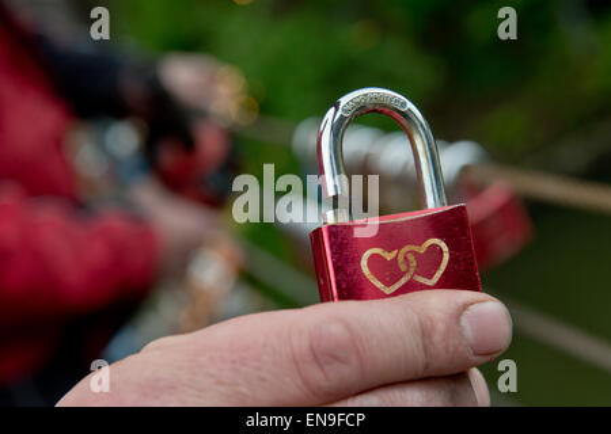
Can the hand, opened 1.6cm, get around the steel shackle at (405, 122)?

no

